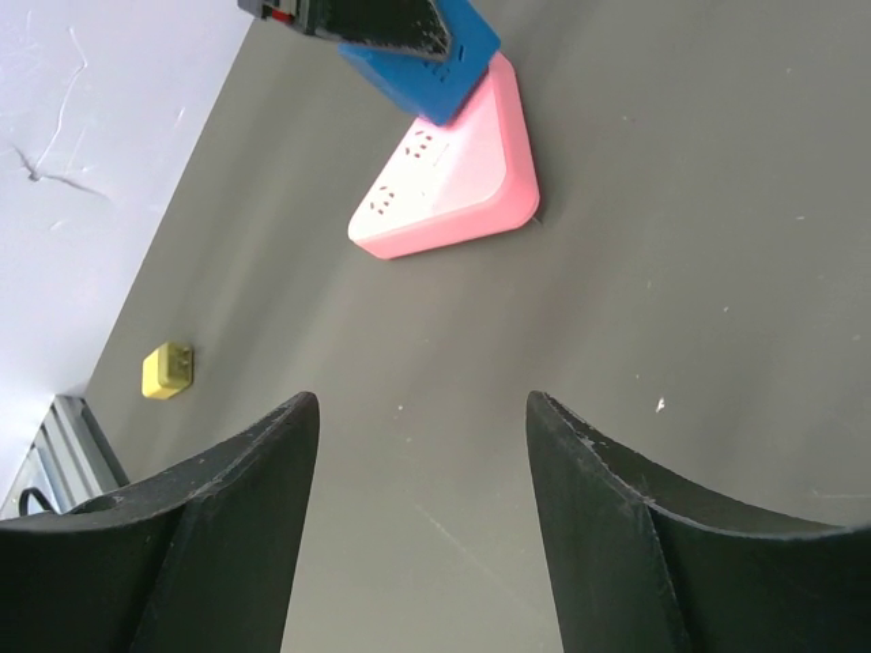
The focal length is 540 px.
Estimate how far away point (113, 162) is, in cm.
62.8
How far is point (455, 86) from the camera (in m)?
0.297
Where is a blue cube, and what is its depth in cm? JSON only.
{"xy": [428, 89], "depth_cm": 29.3}
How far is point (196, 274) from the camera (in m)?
0.538
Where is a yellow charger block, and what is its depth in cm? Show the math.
Pixel: (168, 370)
Edges: (167, 343), (167, 397)
Span in the image = 397 - 343 = 54 px
Real span ~ 5.1 cm
Depth = focal length * real span / span in the image = 540 * 5.1 / 54 = 51.0 cm
